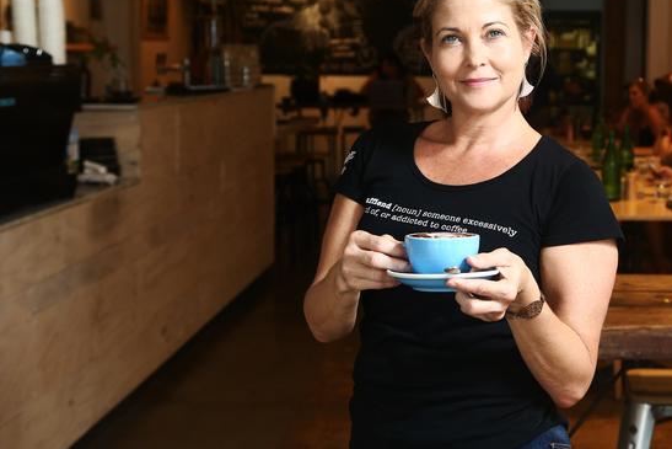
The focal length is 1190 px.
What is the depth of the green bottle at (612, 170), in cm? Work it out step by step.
Edges: (611, 131), (611, 201)
Physical size ≈ 34.8 cm
Size in the image = 201 − 131 = 70 px
Distance = focal length × physical size ÷ size in the image = 1190 × 34.8 ÷ 70 = 591.6 cm
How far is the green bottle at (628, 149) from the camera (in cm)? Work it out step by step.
Edges: (627, 126), (628, 172)
Physical size ≈ 27.6 cm
Size in the image = √((628 − 627)² + (172 − 126)²) = 46 px
Distance = focal length × physical size ÷ size in the image = 1190 × 27.6 ÷ 46 = 714.0 cm
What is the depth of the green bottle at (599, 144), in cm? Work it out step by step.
Edges: (601, 118), (596, 165)
Physical size ≈ 30.6 cm
Size in the image = √((601 − 596)² + (165 − 118)²) = 47 px
Distance = focal length × physical size ÷ size in the image = 1190 × 30.6 ÷ 47 = 774.8 cm
